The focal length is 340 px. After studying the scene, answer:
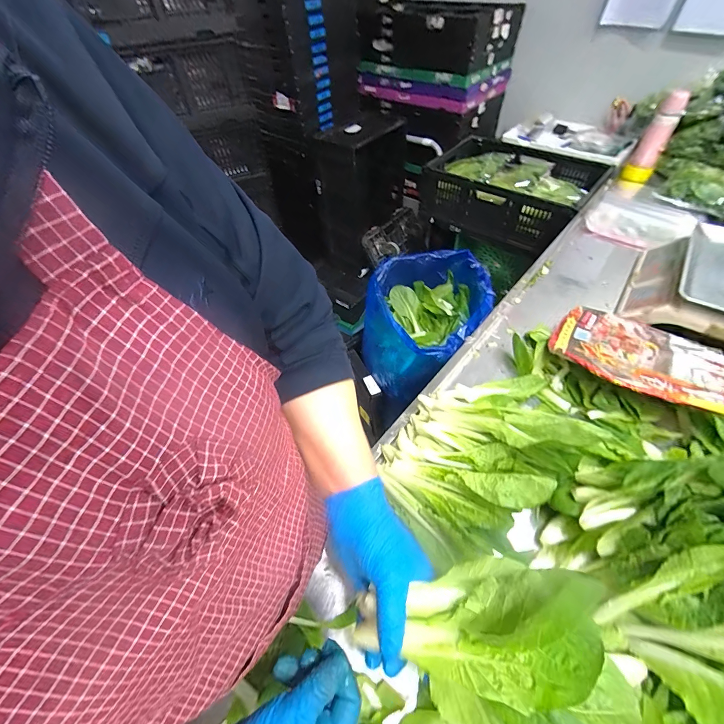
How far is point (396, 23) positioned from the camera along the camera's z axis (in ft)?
4.565

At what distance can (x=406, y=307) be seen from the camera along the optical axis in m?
0.950

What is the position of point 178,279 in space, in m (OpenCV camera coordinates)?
(-0.096, -0.043, 0.176)

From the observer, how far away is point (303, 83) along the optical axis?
1392 millimetres

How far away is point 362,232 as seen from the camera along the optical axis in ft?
5.343

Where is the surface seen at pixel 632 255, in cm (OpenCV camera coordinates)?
(76.0, -30.0, 94.4)

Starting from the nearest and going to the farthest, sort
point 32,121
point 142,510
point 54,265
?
point 32,121
point 54,265
point 142,510

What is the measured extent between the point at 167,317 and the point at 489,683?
0.321 m

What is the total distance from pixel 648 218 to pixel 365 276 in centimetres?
113.0

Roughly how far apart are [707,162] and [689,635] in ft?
5.209

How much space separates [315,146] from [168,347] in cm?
163.4

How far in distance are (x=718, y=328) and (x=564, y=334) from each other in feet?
0.893

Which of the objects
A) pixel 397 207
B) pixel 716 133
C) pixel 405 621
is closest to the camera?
pixel 405 621

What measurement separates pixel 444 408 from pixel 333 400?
28.7cm

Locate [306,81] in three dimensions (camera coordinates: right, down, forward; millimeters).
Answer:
(-230, -1171, 1402)

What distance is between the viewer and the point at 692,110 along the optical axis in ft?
3.755

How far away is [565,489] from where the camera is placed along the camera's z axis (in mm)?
519

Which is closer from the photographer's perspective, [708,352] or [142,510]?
[142,510]

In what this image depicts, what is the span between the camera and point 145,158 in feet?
0.524

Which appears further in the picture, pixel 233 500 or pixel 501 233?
pixel 501 233

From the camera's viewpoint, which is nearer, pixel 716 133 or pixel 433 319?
pixel 433 319

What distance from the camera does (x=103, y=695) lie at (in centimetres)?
16.2

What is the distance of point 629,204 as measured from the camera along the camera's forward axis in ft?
3.668
